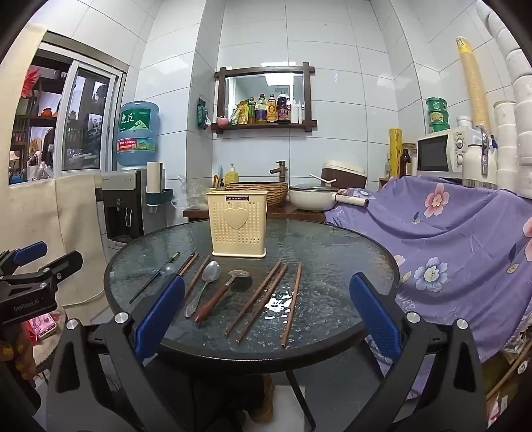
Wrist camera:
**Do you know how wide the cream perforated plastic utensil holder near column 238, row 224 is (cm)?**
~13.4 centimetres

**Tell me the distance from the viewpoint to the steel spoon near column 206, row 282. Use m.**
~0.360 metres

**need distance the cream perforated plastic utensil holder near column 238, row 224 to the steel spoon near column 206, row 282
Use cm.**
~16.5 centimetres

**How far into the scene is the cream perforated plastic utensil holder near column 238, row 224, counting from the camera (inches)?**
~18.8 inches

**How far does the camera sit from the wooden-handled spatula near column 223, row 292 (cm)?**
~31.4 centimetres

